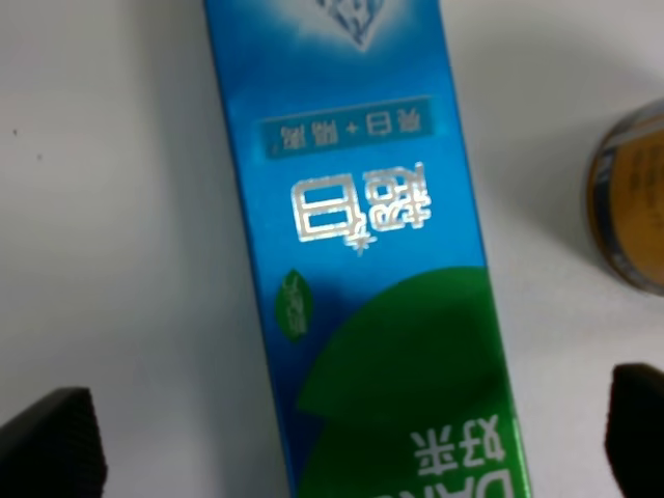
Q1. Which is further off, the spot at pixel 333,424 or the spot at pixel 61,125?
A1. the spot at pixel 61,125

Q2. Which is further off, the box at 363,270 or the spot at pixel 238,253?
A2. the spot at pixel 238,253

Q3. does the spot at pixel 20,238 exceed 30 cm in distance from the camera
(yes/no)
A3. no

